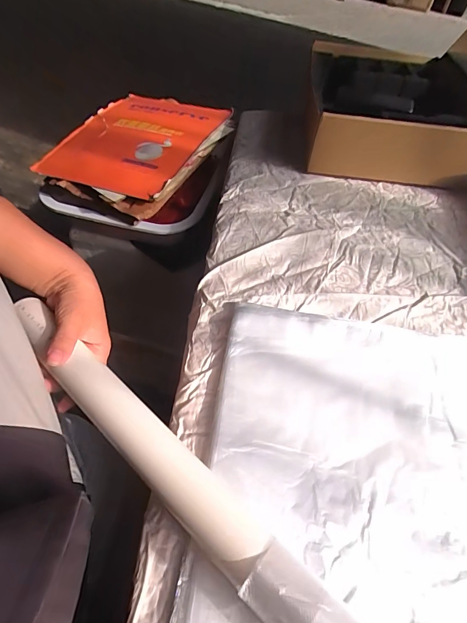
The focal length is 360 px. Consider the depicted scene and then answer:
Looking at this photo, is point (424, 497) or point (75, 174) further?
point (75, 174)

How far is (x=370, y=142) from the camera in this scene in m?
0.509

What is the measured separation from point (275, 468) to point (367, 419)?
0.326 feet

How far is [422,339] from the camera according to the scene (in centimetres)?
38.3

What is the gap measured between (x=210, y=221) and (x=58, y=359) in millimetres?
355

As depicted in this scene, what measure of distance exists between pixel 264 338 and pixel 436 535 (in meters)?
0.211

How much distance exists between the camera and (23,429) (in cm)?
21.0

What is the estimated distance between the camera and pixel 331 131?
1.635 ft

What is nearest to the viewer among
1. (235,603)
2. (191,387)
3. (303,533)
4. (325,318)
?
(235,603)

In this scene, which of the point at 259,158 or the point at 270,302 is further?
the point at 259,158

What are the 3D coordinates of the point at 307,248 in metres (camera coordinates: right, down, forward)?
(0.094, -0.080, 0.459)

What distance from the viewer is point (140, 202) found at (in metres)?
0.559

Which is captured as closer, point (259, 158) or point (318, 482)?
point (318, 482)

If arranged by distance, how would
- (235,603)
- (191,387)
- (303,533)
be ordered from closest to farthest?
(235,603)
(303,533)
(191,387)

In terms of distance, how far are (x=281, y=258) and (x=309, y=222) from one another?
79mm

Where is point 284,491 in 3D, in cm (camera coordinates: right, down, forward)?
(4.1, 14.4, 28.8)

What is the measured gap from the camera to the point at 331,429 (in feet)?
1.056

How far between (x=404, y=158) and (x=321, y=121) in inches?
5.26

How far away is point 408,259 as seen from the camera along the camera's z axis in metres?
0.458

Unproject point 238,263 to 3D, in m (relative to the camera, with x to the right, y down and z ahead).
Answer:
(0.006, -0.058, 0.438)

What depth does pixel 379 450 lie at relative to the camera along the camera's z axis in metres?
0.312

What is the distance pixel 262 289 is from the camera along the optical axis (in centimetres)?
41.6

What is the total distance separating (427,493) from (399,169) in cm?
44.2
